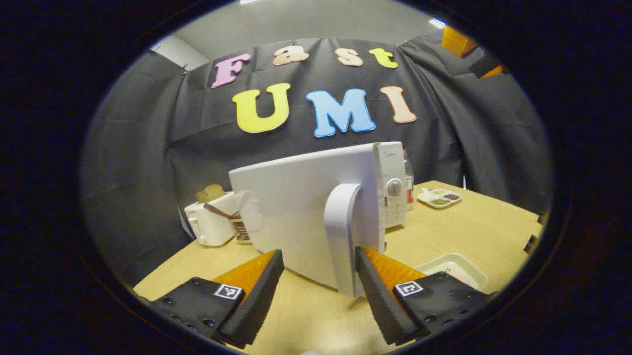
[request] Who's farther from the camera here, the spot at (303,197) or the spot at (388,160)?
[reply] Of the spot at (303,197) and the spot at (388,160), the one farther from the camera is the spot at (388,160).
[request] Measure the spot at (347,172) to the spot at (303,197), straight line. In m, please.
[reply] As the crow flies, the spot at (347,172) to the spot at (303,197) is 0.063 m.
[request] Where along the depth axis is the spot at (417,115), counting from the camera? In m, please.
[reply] The spot at (417,115) has a depth from the camera of 0.804 m.
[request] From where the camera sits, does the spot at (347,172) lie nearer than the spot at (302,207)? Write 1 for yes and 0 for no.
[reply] 1
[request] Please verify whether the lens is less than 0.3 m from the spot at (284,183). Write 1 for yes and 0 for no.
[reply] 1
